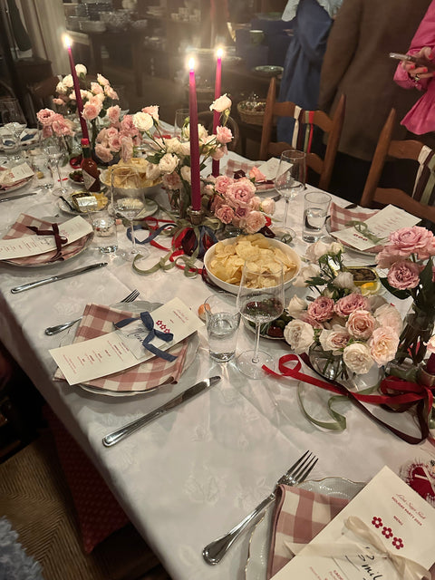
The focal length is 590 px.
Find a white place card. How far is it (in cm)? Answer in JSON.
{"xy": [120, 347], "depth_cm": 91.4}
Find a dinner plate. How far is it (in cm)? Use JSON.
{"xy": [134, 309], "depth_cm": 98.7}
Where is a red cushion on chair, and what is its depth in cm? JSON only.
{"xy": [85, 489], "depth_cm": 105.3}
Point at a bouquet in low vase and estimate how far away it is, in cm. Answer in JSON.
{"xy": [340, 319], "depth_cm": 84.6}
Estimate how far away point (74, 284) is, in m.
1.090
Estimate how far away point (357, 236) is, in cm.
122.1
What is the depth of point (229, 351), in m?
0.924
